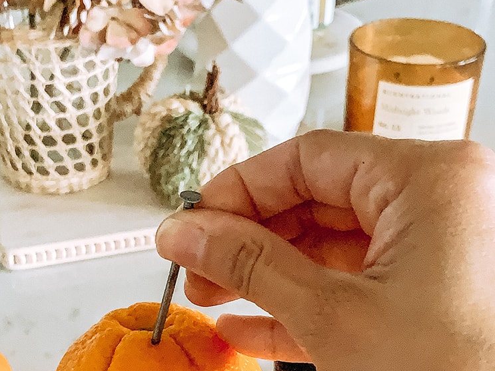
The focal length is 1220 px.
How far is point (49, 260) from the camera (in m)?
0.79
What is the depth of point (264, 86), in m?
0.85
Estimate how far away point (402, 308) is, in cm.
51.1
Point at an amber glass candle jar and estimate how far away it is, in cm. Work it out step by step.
Location: (412, 79)
Opposite edges: (347, 88), (480, 70)
Span in the image = √((480 − 347)² + (88 − 70)²) = 134 px
True span ≈ 8.7 cm
Depth = focal length × true span / span in the image = 1220 × 8.7 / 134 = 79.2 cm
